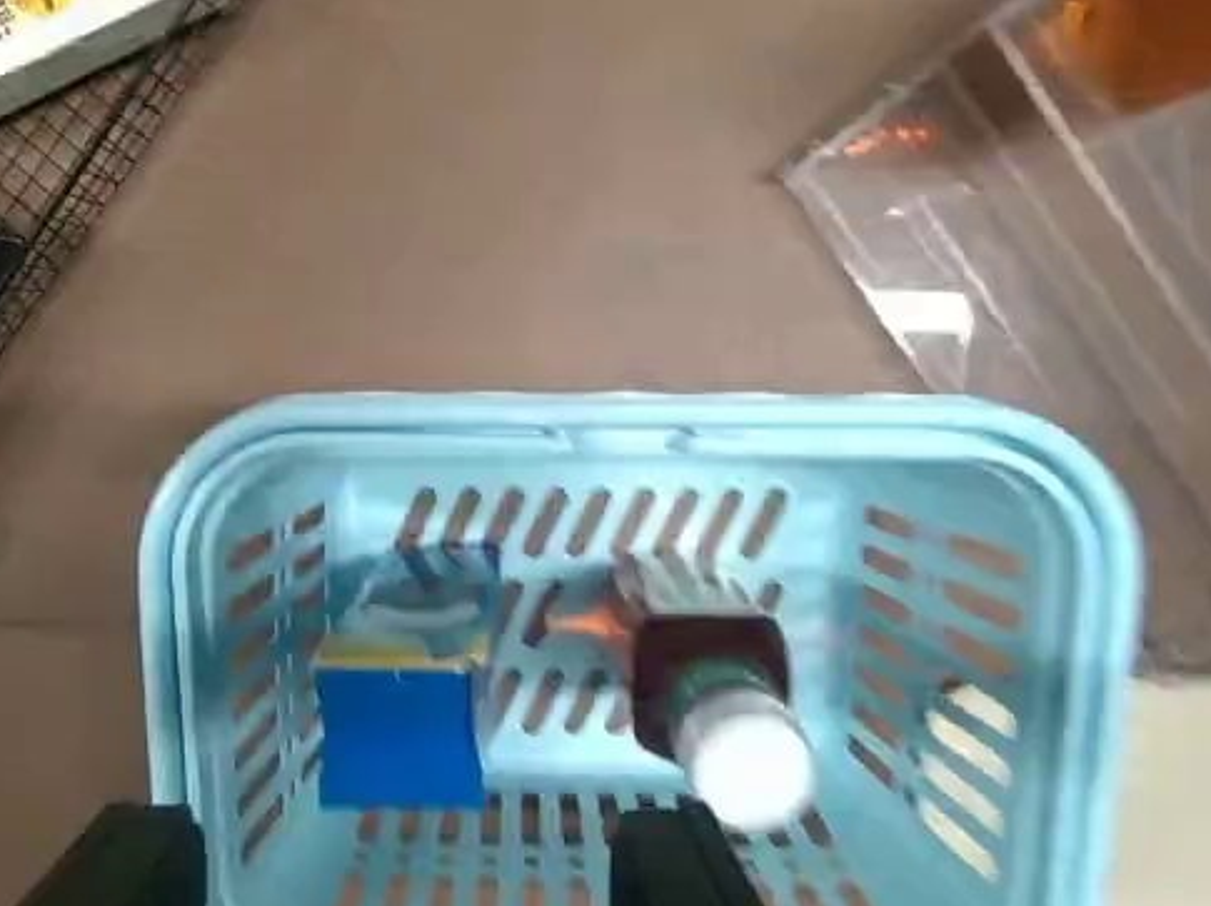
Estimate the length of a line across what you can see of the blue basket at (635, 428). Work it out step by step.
True span ~ 32.2 cm
Edges: (145, 728), (1121, 733)
Span in the image = sqrt((1121 - 145)**2 + (733 - 728)**2) = 976 px
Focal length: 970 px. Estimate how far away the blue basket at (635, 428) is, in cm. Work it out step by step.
Depth = focal length * true span / span in the image = 970 * 32.2 / 976 = 32.0 cm
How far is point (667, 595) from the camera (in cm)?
39.9
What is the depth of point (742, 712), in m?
0.298
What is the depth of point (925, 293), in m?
0.462
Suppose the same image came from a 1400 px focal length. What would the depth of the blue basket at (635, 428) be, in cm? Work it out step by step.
Depth = focal length * true span / span in the image = 1400 * 32.2 / 976 = 46.2 cm
